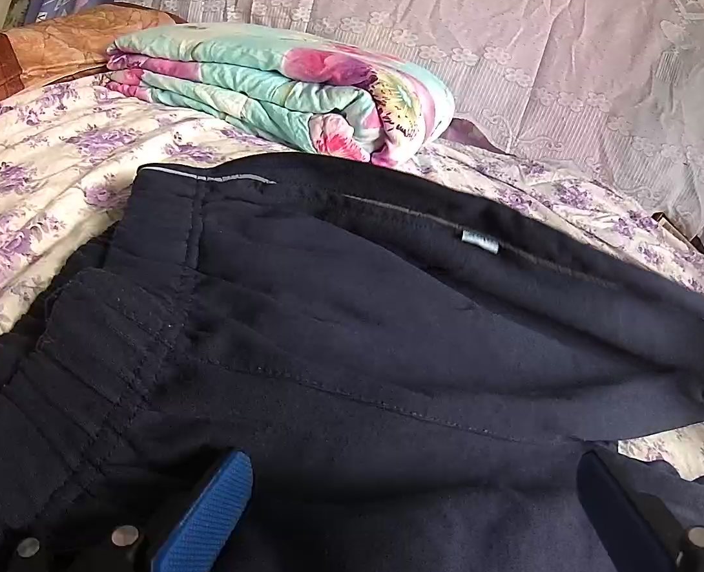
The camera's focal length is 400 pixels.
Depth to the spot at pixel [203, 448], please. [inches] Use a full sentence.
The picture puts the spot at pixel [203, 448] at a depth of 4.3 inches.

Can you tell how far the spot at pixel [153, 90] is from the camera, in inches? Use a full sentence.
The spot at pixel [153, 90] has a depth from the camera of 16.4 inches.

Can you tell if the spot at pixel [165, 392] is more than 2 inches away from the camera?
yes

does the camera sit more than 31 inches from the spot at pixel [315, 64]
no

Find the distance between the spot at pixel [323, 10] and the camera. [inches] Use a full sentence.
The spot at pixel [323, 10] appears at a camera distance of 26.8 inches.

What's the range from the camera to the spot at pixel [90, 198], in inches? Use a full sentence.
The spot at pixel [90, 198] has a depth from the camera of 8.3 inches.

